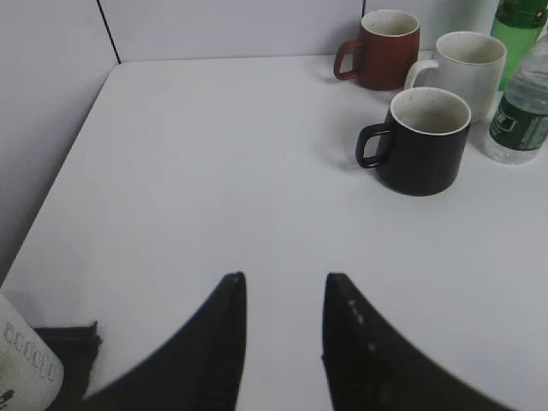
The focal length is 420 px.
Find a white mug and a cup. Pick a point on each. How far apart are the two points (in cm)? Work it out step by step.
White mug: at (465, 66), depth ~ 49.5 cm
Cup: at (415, 150), depth ~ 41.7 cm
Offset in the image plane ~ 13.4 cm
Depth offset = 49.5 - 41.7 = 7.8 cm
Total distance = sqrt(offset in the image plane**2 + depth offset**2) = sqrt(13.4**2 + 7.8**2) = 15.5 cm
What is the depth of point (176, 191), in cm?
48.0
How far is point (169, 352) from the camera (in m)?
0.077
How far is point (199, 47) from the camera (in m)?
0.681
